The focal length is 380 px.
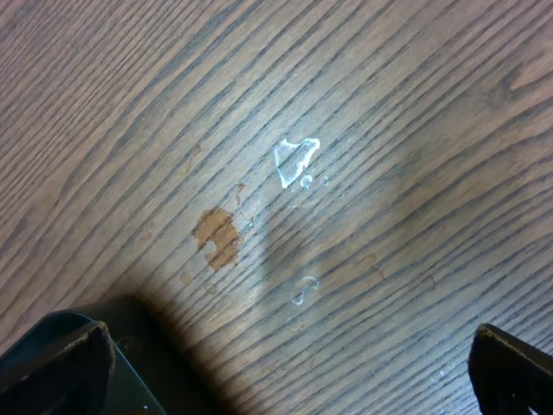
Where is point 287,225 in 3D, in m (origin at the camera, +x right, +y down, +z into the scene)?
(0.006, 0.009, 0.193)

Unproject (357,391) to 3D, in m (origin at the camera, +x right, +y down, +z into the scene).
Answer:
(0.043, 0.096, 0.193)

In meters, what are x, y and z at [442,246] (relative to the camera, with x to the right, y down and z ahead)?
(0.080, 0.019, 0.177)

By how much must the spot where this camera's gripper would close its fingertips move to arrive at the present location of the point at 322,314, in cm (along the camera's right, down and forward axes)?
(2.1, 2.1, 9.8)

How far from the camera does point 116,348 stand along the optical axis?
17.0cm

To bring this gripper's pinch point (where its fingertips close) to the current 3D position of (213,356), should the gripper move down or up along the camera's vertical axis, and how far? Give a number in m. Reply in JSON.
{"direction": "down", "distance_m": 0.049}

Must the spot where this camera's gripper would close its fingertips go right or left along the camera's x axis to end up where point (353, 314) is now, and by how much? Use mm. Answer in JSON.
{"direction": "right", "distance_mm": 36}

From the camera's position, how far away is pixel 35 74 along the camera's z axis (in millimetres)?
215

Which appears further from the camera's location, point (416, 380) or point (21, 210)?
point (21, 210)

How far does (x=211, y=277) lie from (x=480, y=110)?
158 mm

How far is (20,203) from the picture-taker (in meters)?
0.226

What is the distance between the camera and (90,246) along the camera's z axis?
8.61 inches

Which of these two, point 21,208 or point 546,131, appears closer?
point 546,131

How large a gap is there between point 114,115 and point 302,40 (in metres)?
0.109

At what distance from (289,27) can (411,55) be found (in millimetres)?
60

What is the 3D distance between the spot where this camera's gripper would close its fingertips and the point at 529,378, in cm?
5.2

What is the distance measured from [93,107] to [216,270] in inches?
4.43

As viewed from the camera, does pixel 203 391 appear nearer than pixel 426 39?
No

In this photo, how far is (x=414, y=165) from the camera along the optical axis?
0.579ft

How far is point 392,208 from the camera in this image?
0.592ft

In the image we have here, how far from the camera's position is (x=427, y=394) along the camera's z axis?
0.609 feet

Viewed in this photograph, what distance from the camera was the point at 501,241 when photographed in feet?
0.562

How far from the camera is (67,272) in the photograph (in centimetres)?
22.4

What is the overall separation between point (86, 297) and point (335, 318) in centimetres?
14.5

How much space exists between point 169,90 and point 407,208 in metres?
0.136
